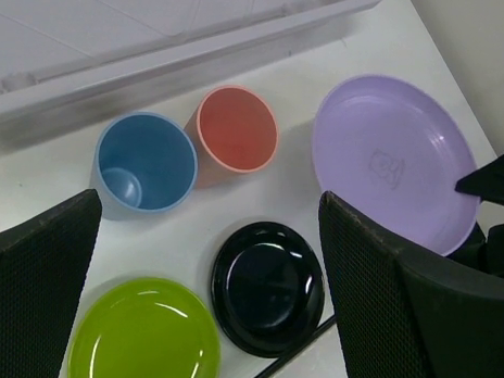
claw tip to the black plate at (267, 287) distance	0.38 m
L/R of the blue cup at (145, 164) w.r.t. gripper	left
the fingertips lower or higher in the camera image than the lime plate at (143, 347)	higher
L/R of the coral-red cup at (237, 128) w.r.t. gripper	right
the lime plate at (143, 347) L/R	left
